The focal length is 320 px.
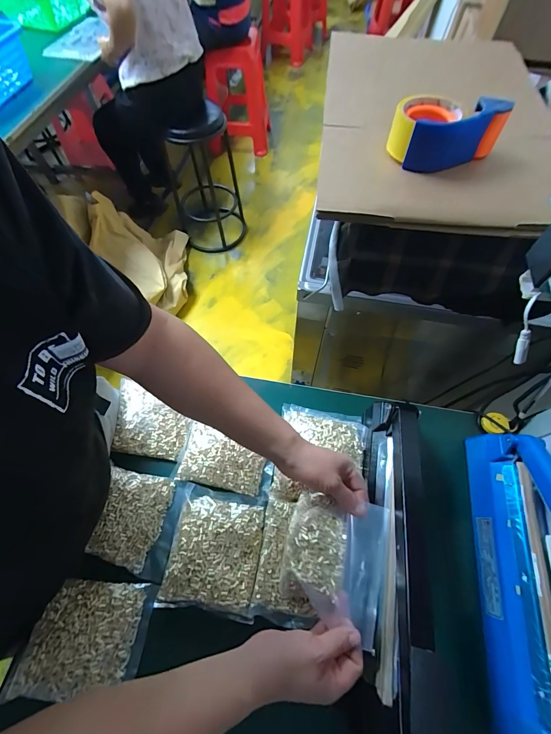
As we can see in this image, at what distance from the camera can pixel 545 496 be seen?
17.47 inches

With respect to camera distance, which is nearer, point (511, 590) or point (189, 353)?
point (189, 353)

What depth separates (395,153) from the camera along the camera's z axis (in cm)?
44.8

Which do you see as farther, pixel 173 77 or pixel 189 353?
pixel 173 77

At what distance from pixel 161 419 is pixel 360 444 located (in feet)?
1.20

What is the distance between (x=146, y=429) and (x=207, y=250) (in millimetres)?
1417

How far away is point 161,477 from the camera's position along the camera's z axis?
1.831 ft

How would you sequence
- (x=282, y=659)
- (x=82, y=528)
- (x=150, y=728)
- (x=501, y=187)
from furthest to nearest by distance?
(x=501, y=187) → (x=82, y=528) → (x=282, y=659) → (x=150, y=728)

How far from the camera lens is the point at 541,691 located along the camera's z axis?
378 mm

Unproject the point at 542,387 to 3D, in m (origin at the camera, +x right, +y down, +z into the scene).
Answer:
(0.443, 0.034, 0.526)

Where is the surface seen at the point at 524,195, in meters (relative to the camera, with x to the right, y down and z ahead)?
(0.317, -0.218, 0.404)

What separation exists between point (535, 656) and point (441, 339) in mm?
510

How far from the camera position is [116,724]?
0.888 ft

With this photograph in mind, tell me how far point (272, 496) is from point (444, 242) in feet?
1.50

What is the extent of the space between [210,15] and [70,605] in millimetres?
2429

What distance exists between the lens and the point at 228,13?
158.9cm

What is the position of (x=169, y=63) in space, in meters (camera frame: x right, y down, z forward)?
(-0.373, -1.073, 1.122)

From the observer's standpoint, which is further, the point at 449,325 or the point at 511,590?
the point at 449,325

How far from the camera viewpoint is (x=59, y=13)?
1287 millimetres

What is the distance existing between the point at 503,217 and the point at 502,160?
104mm

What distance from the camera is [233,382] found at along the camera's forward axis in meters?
0.41

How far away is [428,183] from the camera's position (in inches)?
17.24

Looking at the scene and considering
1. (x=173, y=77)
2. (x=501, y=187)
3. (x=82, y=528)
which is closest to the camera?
(x=82, y=528)
